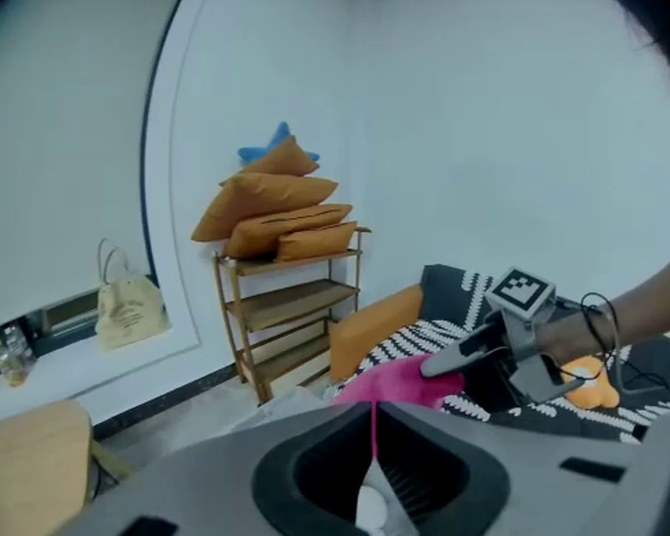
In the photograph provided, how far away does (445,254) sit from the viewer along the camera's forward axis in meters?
0.95

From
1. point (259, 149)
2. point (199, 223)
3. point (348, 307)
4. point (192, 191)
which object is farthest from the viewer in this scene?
point (348, 307)

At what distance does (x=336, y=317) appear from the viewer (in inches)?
55.24

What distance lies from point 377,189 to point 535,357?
1.18 metres

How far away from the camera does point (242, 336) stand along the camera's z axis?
74.2cm

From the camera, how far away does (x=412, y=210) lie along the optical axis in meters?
1.05

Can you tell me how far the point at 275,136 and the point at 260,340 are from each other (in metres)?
1.02

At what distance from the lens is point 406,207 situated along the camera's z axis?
106.9 cm

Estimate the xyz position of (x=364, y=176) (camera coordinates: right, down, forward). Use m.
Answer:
(0.164, -0.564, 1.231)

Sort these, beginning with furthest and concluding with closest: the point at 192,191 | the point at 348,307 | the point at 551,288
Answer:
the point at 348,307 > the point at 192,191 > the point at 551,288

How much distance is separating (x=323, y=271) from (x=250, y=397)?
82.1 centimetres

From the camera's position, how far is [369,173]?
1.20 metres

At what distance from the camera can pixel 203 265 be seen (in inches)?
34.88

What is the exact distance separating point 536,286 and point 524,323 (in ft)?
0.18

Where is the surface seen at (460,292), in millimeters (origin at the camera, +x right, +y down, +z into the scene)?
(572, 99, 837)

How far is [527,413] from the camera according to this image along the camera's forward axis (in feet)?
1.14

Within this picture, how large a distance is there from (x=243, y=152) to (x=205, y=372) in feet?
3.47

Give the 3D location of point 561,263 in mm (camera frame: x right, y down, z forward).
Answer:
(929, -61, 570)

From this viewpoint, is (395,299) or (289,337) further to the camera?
(289,337)

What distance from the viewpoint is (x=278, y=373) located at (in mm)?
873

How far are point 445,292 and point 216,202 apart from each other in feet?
3.22

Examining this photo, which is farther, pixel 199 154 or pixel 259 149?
pixel 259 149

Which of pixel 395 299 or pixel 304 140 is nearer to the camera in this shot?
pixel 395 299
